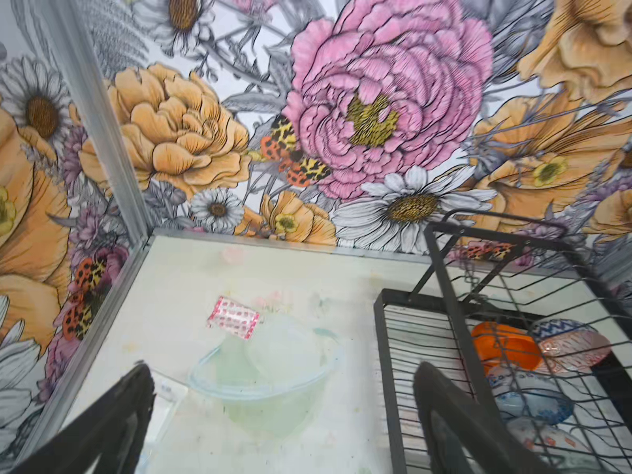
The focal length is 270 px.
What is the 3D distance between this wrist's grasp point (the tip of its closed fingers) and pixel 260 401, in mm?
401

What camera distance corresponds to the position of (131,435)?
0.08 meters

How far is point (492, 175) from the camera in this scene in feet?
1.91

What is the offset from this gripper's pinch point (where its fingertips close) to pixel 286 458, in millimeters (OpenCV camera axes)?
(-33, 252, 300)

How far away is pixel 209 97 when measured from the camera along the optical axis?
44.2cm

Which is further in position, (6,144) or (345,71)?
(345,71)

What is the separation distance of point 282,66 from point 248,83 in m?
0.06

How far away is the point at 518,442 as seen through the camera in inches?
2.75

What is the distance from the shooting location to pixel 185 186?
565 millimetres

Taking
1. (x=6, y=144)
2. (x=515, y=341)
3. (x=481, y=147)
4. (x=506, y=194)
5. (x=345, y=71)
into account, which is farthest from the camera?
(x=506, y=194)

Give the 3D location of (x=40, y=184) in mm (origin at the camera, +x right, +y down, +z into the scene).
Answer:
(-403, -72, 341)

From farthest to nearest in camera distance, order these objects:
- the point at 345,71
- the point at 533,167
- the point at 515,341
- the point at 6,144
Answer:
the point at 533,167 > the point at 515,341 > the point at 345,71 > the point at 6,144

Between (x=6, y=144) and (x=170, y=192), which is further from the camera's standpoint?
(x=170, y=192)

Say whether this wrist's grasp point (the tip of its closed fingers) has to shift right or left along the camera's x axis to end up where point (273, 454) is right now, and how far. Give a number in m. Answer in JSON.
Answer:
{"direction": "left", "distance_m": 0.052}

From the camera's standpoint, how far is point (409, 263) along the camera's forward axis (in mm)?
696

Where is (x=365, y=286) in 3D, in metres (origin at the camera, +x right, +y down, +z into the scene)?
(0.105, 0.104, 0.622)

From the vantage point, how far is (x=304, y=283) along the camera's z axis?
0.60 m

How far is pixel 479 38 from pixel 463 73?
0.145 ft

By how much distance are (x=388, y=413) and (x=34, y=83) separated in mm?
675

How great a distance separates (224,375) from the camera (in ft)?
1.46

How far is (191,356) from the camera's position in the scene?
0.45 meters

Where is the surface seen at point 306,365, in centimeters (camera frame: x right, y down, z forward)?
(-2.0, 21.4, 48.5)

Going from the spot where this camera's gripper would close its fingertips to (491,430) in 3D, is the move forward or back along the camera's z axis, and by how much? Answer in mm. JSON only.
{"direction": "back", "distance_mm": 22}

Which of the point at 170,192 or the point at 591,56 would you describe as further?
the point at 170,192

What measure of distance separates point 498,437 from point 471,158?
1.891 ft

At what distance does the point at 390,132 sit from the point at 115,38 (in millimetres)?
479

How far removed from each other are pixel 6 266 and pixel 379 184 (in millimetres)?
622
